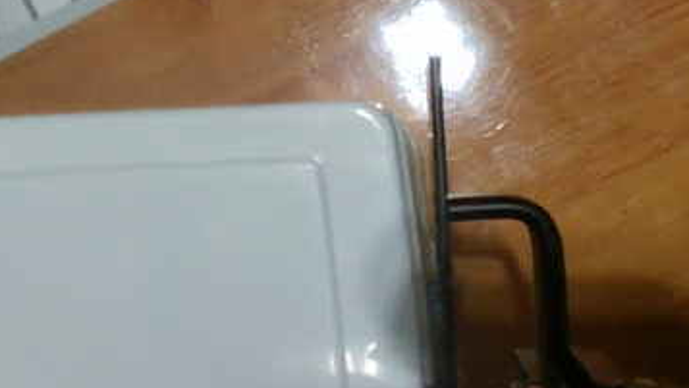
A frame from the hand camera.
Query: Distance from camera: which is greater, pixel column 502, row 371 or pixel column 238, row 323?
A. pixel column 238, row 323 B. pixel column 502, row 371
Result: B
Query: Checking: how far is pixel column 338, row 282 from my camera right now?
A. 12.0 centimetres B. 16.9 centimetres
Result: B
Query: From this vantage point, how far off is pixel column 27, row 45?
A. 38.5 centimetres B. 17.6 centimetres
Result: A
